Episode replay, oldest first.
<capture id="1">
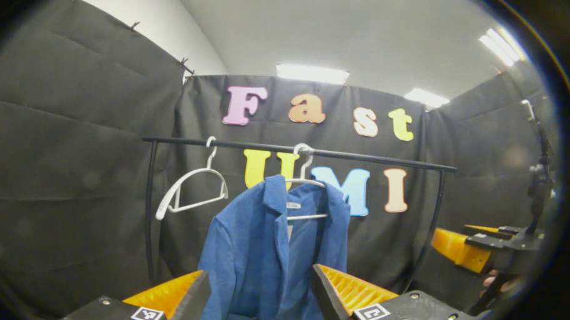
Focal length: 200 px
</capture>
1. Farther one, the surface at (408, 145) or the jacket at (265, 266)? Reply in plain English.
I think the surface at (408, 145).
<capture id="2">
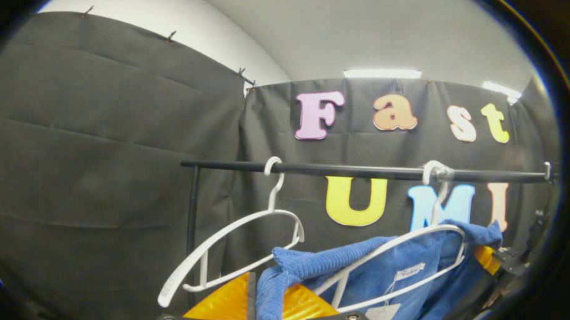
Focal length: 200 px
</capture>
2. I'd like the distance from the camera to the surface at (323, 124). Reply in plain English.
Roughly 1.14 m from the viewpoint.
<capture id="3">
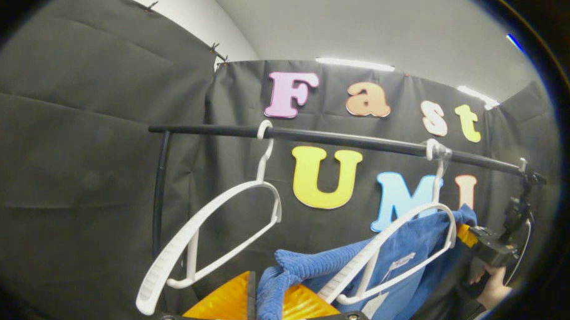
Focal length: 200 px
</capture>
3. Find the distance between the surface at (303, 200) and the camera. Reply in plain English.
0.94 m from the camera.
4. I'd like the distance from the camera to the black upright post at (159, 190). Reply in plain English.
0.34 m.
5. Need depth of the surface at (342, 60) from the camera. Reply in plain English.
Estimated at 2.96 m.
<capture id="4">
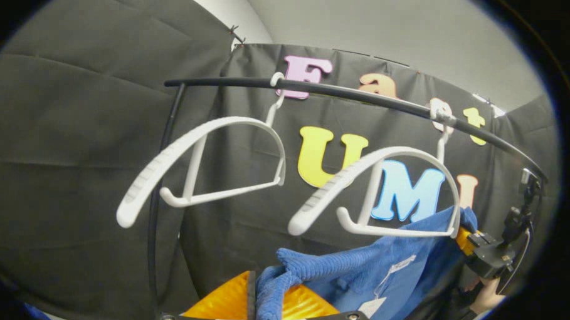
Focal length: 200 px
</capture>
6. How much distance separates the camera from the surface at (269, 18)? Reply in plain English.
Depth: 2.47 m.
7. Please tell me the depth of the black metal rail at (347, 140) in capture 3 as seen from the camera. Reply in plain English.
That's 0.25 m.
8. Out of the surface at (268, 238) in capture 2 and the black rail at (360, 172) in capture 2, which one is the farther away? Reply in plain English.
The surface at (268, 238) in capture 2 sits farther back.
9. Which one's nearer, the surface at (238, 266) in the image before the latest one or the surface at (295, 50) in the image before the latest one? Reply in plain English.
That would be the surface at (238, 266) in the image before the latest one.
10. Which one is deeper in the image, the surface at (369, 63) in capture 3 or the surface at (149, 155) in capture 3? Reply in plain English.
The surface at (369, 63) in capture 3 is the farther one.
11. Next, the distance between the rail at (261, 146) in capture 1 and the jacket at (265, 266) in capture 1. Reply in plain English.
Looks like 0.33 m.
